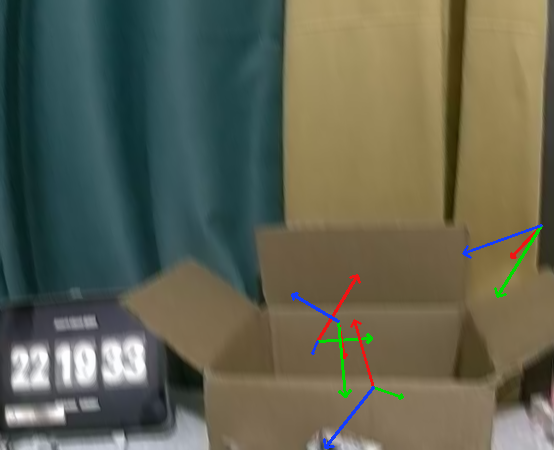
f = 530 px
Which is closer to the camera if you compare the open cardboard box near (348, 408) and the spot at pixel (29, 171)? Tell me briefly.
The closer one is the open cardboard box near (348, 408).

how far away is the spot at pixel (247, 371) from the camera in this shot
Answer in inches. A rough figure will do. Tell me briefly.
Maybe 23 inches.

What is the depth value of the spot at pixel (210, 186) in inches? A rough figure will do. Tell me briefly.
About 26 inches from the camera.

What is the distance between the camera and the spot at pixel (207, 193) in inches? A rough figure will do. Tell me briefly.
Roughly 26 inches.

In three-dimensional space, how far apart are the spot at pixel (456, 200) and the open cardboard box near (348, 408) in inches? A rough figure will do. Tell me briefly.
Just about 12 inches.

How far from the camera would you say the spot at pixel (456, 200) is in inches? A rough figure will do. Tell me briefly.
Somewhere near 24 inches.

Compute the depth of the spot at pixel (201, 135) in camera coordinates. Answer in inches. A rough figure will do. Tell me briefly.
The spot at pixel (201, 135) sits about 26 inches away.

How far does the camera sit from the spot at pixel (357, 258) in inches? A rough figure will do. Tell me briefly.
Roughly 25 inches from the viewpoint.

